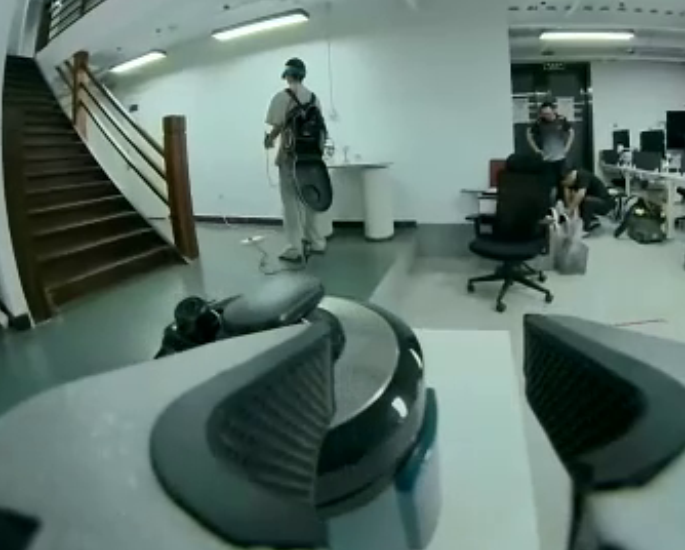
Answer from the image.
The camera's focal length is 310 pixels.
1. What depth would a depth sensor at the camera report for pixel (480, 23)? Report lengths in metres. Roughly is fine.
Maybe 2.2 m.
2. Which is the more distant of pixel (380, 456) and pixel (655, 37)?
It's pixel (655, 37).
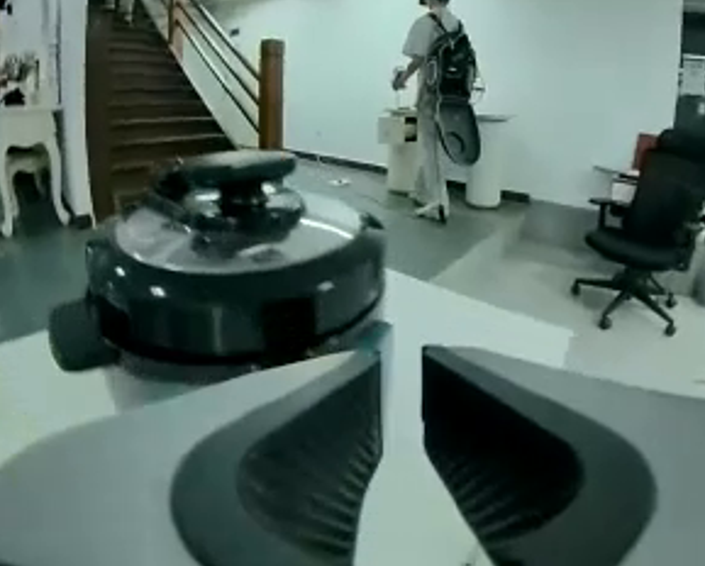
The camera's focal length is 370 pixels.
3. What depth would a depth sensor at the camera report for the cooker seen at (230, 267)? Report lengths in metres. Roughly is fine.
Maybe 0.2 m.
4. Which is the more distant of pixel (381, 18) and pixel (669, 1)?
It's pixel (381, 18).
